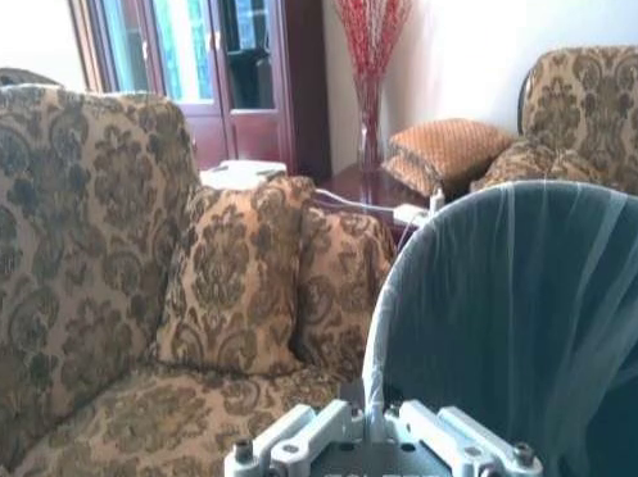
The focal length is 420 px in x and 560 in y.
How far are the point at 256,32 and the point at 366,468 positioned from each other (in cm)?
240.6

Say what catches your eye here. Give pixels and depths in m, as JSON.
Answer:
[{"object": "trash bin", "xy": [573, 355], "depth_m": 0.237}]

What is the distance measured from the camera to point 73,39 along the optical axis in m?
2.896

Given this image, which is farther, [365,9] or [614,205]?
[365,9]

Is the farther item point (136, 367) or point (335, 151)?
point (335, 151)

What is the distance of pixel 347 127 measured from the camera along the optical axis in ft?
8.615

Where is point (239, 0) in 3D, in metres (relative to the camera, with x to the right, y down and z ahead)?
(-0.430, -0.974, 2.342)

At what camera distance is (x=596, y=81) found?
166.5 centimetres

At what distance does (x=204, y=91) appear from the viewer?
2617 millimetres

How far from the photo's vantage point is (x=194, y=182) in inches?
53.85

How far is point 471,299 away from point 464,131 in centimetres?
182.1

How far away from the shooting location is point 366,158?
2344 millimetres

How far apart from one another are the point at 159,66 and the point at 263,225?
6.555 feet

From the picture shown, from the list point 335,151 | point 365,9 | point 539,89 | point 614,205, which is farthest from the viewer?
point 335,151

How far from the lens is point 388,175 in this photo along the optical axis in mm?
2239

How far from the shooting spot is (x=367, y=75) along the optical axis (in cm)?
224.6

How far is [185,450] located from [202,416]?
88 millimetres

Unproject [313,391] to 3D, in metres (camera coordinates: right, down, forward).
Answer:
(-0.011, 0.276, 1.001)
